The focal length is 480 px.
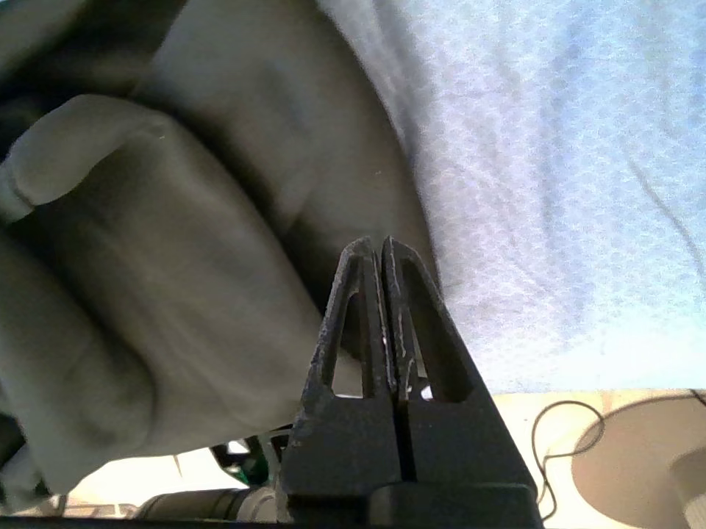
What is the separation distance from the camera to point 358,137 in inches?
7.84

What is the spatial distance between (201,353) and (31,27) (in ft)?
0.543

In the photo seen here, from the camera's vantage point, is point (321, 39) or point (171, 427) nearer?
point (321, 39)

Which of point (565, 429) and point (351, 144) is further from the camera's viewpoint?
point (565, 429)

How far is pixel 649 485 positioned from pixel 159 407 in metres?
1.068

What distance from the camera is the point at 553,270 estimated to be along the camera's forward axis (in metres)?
0.254

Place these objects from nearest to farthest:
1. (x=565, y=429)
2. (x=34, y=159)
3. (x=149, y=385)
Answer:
(x=34, y=159) → (x=149, y=385) → (x=565, y=429)

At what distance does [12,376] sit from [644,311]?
0.317 m

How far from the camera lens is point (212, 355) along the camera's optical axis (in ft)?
0.814

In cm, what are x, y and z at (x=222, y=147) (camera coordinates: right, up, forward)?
(-5.8, 5.2, 20.8)

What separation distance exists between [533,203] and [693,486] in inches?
39.00

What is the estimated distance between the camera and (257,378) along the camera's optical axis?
0.244 metres

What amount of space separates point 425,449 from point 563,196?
0.640 feet

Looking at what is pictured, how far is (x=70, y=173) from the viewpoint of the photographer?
18.7 cm

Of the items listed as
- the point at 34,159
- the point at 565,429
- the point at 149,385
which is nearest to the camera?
the point at 34,159

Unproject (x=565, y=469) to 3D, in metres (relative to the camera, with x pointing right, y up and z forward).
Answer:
(0.446, -0.432, 1.001)

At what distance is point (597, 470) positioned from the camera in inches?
38.75

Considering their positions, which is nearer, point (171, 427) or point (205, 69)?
point (205, 69)

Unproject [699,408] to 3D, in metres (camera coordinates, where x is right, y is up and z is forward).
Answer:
(0.661, -0.275, 0.917)

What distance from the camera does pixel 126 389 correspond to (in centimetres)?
25.7

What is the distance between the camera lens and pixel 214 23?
182 mm

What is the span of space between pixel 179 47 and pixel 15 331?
0.479 feet

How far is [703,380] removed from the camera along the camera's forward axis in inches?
11.03
